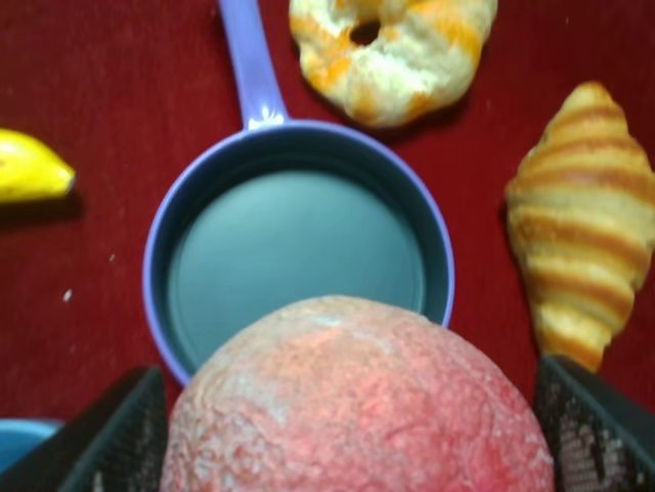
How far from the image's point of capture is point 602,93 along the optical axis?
0.345m

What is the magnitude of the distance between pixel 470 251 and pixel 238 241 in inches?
4.97

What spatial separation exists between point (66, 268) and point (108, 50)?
0.117m

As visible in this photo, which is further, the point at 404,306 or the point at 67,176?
the point at 404,306

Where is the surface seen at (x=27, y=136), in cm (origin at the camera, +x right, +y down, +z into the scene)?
(-14.4, -5.3, 30.0)

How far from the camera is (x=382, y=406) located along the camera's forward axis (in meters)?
0.089

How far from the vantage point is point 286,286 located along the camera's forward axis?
32.2cm

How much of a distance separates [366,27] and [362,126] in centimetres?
5.7

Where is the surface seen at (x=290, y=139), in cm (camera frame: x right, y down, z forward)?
(-2.0, -5.4, 31.1)

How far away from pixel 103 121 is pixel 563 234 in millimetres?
244

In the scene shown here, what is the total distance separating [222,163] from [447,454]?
0.242m

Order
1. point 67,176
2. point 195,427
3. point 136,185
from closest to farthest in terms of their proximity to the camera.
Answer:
point 195,427
point 67,176
point 136,185

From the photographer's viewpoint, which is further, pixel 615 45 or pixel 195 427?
pixel 615 45

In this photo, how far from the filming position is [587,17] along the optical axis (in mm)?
370

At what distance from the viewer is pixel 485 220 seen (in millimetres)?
347

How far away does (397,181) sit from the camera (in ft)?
1.031

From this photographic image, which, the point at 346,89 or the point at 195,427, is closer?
the point at 195,427

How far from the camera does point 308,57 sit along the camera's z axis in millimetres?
336

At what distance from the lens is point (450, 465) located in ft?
0.284

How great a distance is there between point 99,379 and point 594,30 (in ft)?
1.102

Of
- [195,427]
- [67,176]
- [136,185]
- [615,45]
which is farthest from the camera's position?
[615,45]

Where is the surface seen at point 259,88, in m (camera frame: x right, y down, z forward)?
(-0.034, -0.076, 0.300)

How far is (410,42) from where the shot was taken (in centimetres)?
31.9
